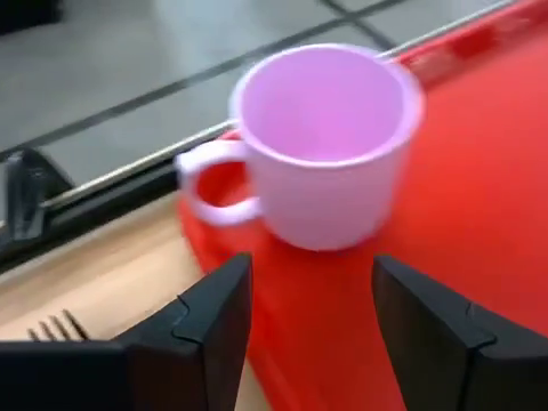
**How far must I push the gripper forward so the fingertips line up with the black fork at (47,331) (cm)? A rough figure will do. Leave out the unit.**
8

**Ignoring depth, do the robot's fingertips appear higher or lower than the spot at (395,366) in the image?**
higher

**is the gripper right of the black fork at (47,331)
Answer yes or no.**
yes

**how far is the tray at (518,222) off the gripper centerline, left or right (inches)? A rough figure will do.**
right 6

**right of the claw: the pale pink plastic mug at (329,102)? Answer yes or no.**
yes

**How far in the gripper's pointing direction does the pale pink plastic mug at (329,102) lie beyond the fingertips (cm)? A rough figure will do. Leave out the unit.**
13

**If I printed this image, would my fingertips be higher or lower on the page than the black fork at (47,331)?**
higher

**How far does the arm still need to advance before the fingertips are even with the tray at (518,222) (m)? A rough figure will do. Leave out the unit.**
0.12

